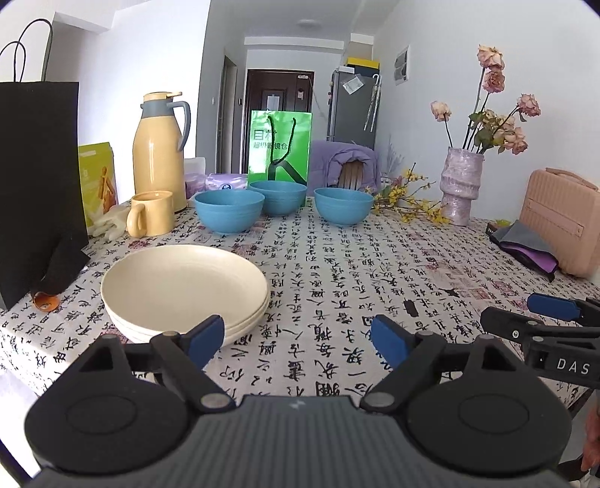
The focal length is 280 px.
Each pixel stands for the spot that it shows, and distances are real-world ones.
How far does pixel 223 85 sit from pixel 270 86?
128.1cm

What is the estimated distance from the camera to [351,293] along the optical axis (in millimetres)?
388

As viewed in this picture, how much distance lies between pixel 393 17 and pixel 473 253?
3060mm

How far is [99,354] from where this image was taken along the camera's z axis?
0.07m

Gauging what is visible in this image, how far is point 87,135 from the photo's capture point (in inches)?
101.13

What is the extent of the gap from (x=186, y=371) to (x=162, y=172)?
662 millimetres

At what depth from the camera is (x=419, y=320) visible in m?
0.34

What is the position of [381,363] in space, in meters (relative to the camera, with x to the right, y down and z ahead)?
(0.085, 0.117, 0.263)

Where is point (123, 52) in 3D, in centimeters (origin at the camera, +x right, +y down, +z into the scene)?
(-207.9, -233.3, 219.5)

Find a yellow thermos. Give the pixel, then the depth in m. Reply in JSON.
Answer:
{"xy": [159, 149], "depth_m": 0.588}

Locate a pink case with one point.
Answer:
(559,221)

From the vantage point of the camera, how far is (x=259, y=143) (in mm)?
747

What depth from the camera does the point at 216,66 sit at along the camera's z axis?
2.82 m

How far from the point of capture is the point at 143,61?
2.27 m

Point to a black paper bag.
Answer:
[38, 179]

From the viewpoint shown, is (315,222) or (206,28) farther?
(206,28)

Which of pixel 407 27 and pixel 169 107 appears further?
pixel 407 27

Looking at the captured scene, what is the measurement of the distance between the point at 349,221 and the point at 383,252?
0.14 meters

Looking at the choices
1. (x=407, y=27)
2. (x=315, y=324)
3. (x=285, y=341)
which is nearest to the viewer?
(x=285, y=341)

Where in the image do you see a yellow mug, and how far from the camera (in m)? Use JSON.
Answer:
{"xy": [152, 213], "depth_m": 0.504}

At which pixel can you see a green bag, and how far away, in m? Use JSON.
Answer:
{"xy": [280, 146], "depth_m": 0.748}

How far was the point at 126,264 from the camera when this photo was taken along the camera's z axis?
31.5 cm
